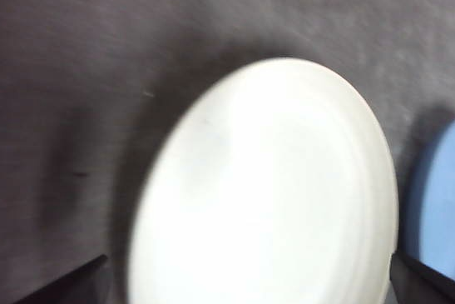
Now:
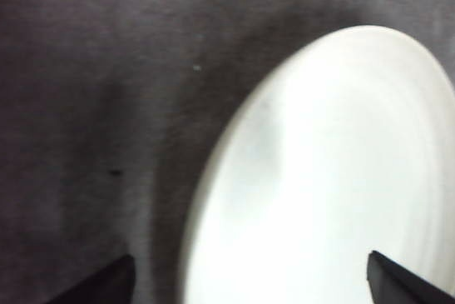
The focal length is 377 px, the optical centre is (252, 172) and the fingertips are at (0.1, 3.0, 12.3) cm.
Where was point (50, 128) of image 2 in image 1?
[28, 139]
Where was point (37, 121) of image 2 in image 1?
[18, 133]
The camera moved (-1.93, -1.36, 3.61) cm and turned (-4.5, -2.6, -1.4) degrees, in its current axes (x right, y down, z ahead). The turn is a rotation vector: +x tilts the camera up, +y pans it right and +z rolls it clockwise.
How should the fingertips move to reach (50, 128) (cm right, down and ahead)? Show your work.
Same point in image 1: (28, 139)
Lens distortion: small
With the camera's turn undone = (28, 139) rotated by (4.5, 2.6, 1.4) degrees = (50, 105)
Parallax in y = 105 - 128 = -23 px
Pixels from centre = 105 - 172 = -67 px
Depth = (focal length * move down - pixels from centre * move ahead) / parallax = (377 * (-1.36) - (-67) * 3.61) / (-23) = (-512.72 - (-241.87)) / (-23) = -270.85 / (-23) = 11.8 cm
Right of the camera = (x - centre x) * depth / focal length = (50 - 252) * 11.8 / 377 = -6.3 cm
Down from the camera = (y - centre y) * depth / focal length = (128 - 172) * 11.8 / 377 = -1.4 cm
Offset = (right, down, depth) - fingertips = (-6.3, -1.4, 11.8) - (0.1, 3.0, 12.3) = (-6.4, -4.4, -0.5) cm
Between the fingers? no
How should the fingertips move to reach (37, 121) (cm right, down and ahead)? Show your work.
Same point in image 1: (18, 133)
Lens distortion: small
With the camera's turn undone = (18, 133) rotated by (4.5, 2.6, 1.4) degrees = (40, 99)
Parallax in y = 99 - 121 = -22 px
Pixels from centre = 99 - 172 = -73 px
Depth = (focal length * move down - pixels from centre * move ahead) / parallax = (377 * (-1.36) - (-73) * 3.61) / (-22) = (-512.72 - (-263.53)) / (-22) = -249.19 / (-22) = 11.3 cm
Right of the camera = (x - centre x) * depth / focal length = (37 - 252) * 11.3 / 377 = -6.4 cm
Down from the camera = (y - centre y) * depth / focal length = (121 - 172) * 11.3 / 377 = -1.5 cm
Offset = (right, down, depth) - fingertips = (-6.4, -1.5, 11.3) - (0.1, 3.0, 12.3) = (-6.5, -4.5, -1.0) cm
Between the fingers? no
